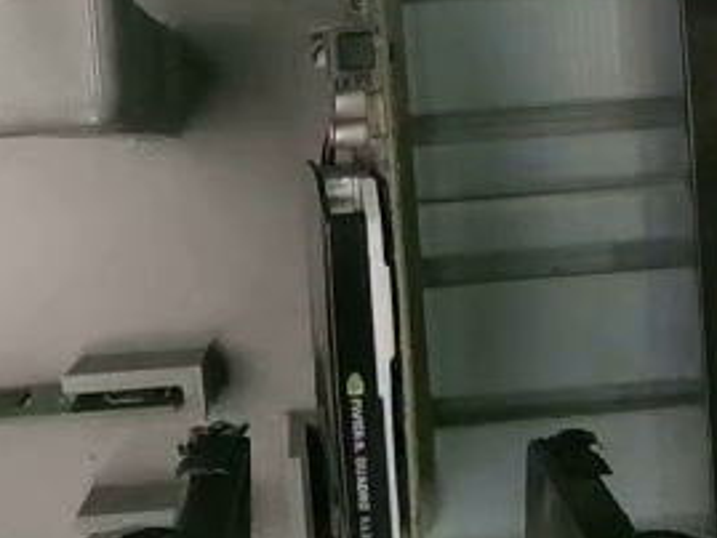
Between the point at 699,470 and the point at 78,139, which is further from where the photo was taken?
the point at 699,470

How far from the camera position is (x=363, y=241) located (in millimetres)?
211

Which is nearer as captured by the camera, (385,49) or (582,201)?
(385,49)

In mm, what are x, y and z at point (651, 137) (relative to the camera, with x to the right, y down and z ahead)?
(81, -37, 291)

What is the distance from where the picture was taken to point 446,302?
0.972ft

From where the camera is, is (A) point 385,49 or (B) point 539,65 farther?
(B) point 539,65

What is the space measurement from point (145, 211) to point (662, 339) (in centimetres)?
14.7

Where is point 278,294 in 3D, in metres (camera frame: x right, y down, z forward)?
(-0.022, 0.006, 0.288)

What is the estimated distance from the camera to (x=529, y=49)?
0.941ft

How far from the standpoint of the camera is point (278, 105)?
0.925 ft

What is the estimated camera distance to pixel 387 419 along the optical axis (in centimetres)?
21.8

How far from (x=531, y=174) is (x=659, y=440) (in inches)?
3.27

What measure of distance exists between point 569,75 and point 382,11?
0.10 metres

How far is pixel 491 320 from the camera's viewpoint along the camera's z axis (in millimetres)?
297

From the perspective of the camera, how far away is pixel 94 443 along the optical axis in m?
0.29

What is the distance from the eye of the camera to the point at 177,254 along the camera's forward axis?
0.937ft

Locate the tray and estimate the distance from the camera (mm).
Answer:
[19,283], 284 mm

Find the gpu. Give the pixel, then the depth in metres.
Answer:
(363, 302), 0.213 metres

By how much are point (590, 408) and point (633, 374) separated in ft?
0.05
